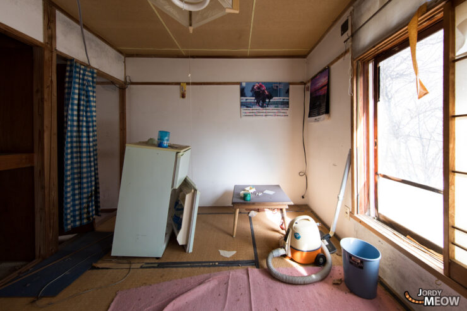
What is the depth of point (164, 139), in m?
2.08
